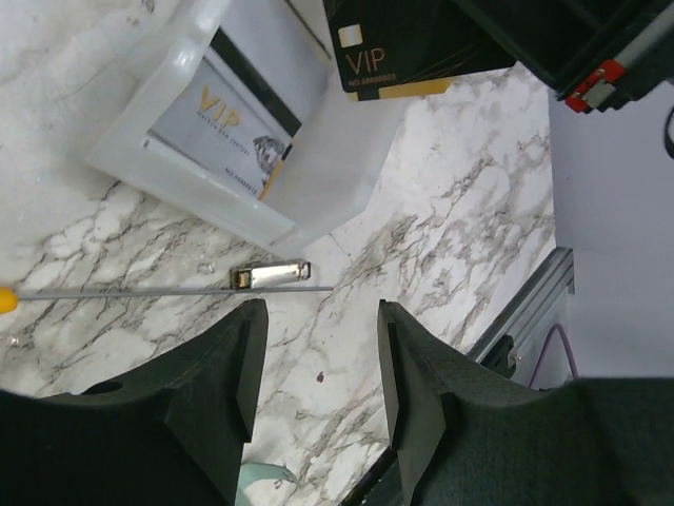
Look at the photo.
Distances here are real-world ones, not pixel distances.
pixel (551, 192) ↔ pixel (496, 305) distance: 19.4 cm
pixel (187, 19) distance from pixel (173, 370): 13.3 cm
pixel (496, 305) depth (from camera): 54.0 cm
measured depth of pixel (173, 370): 8.2 cm
